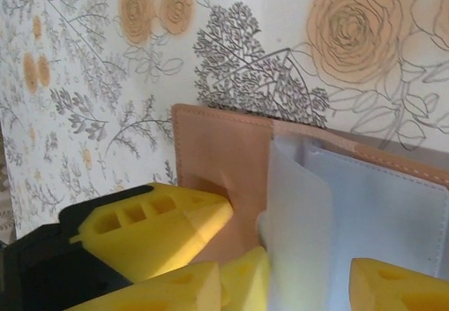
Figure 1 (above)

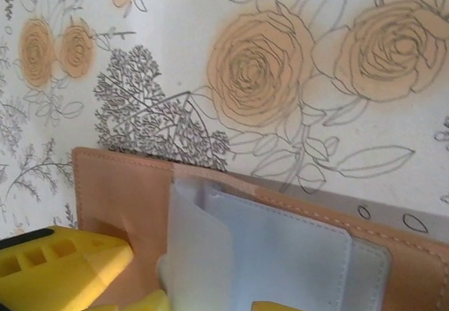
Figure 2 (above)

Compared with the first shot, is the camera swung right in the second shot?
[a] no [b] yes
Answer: b
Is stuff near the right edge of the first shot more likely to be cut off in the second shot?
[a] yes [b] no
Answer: b
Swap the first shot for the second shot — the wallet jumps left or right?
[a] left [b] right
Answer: a
